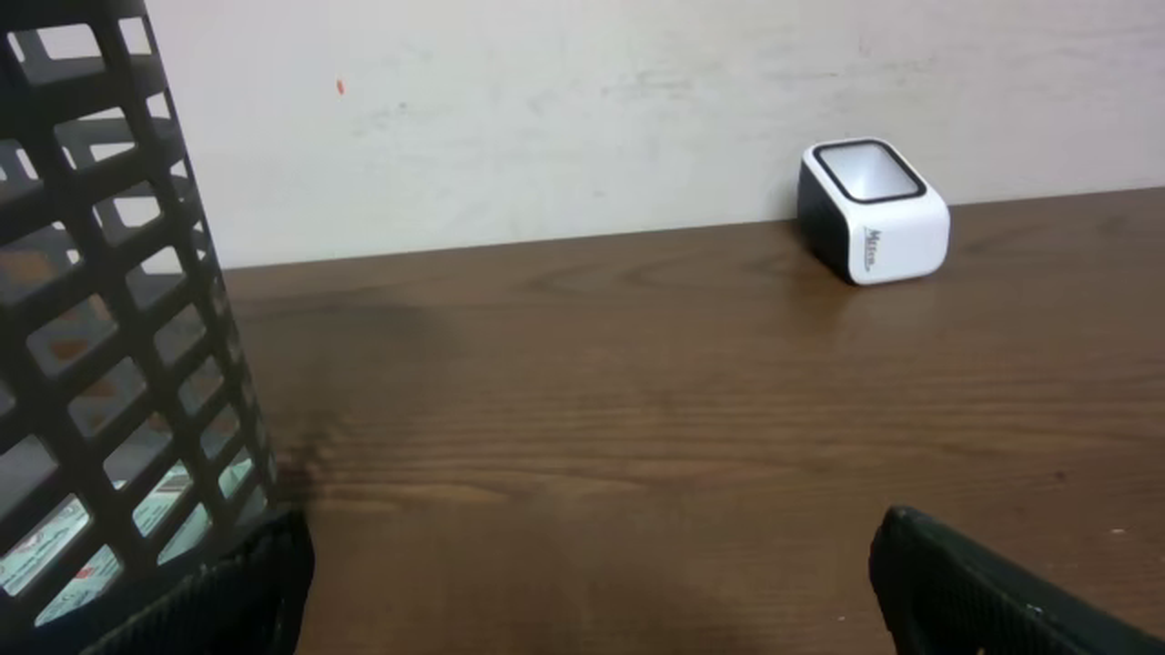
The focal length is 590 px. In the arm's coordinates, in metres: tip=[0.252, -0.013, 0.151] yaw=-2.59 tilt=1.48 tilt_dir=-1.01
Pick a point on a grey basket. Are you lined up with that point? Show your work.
Grey basket: at (135, 453)
Going straight down, the gripper lands: below the picture
Error right in the picture ≈ -0.150 m
Error up in the picture ≈ 0.078 m
Picture right, in the arm's axes = (cos(yaw), sin(yaw)) = (cos(-2.59), sin(-2.59)) = (-0.852, -0.524)
Picture up, in the arm's axes = (-sin(yaw), cos(yaw)) = (0.524, -0.852)
Move = error right × picture right + error up × picture up = -0.150 × (-0.852, -0.524) + 0.078 × (0.524, -0.852) = (0.169, 0.012) m
Goal = tip + move = (0.252, -0.013) + (0.169, 0.012) = (0.421, -0.001) m
Distance to move = √(0.169² + 0.012²) = 0.169 m
Lined up (within 0.02 m)? 0.169 ≥ 0.02, so no
